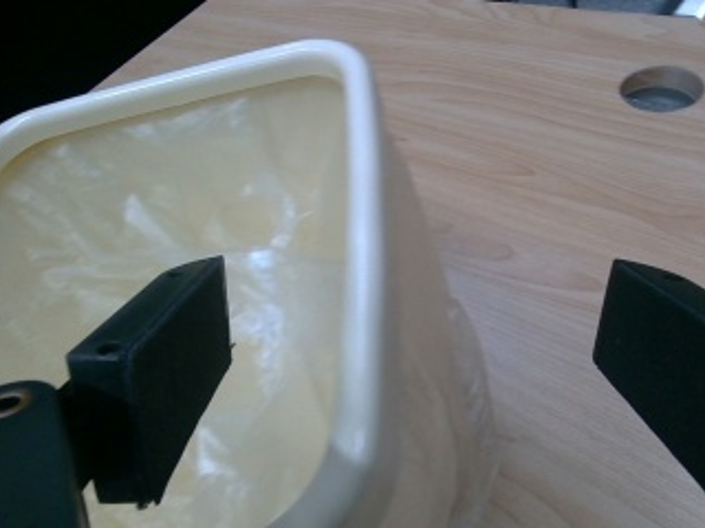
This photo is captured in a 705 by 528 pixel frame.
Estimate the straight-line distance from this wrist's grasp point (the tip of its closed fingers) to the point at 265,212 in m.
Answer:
0.111

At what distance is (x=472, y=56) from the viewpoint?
39.5cm

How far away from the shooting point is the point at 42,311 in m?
0.177

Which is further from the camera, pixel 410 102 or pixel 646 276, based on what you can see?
pixel 410 102

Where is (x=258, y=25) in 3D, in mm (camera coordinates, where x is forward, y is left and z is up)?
(541, 105, 270)

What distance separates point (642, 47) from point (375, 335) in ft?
1.203

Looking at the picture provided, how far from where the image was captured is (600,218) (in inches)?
10.62

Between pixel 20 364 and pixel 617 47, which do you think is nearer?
pixel 20 364

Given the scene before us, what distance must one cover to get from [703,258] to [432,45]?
0.285 m

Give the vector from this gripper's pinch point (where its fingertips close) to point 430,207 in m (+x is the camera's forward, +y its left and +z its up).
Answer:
(0.199, -0.039, 0.043)

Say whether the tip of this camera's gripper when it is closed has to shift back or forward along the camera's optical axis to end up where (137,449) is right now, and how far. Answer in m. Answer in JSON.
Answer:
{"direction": "back", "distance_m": 0.047}

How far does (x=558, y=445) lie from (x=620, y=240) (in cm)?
11.9

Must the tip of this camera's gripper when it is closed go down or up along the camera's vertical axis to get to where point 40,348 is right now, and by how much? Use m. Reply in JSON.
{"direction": "down", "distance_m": 0.024}

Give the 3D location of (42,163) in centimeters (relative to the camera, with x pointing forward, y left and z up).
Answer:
(19.1, 12.2, 4.0)

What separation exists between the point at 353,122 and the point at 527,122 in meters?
0.237

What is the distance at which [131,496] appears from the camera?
0.220ft

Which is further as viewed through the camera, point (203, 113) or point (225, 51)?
point (225, 51)

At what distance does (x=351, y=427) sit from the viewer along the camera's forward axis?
0.287ft

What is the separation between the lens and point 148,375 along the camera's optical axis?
67 mm

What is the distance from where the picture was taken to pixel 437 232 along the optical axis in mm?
297

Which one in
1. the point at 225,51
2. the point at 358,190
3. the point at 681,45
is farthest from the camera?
the point at 225,51

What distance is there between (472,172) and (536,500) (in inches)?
7.90

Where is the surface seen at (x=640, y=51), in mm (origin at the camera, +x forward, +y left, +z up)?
(342, -210, 156)

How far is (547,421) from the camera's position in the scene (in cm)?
21.6

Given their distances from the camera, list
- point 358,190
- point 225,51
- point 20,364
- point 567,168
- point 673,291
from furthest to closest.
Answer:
point 225,51
point 567,168
point 20,364
point 358,190
point 673,291

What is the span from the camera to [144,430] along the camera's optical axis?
0.066 meters

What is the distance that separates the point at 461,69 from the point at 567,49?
3.20 inches
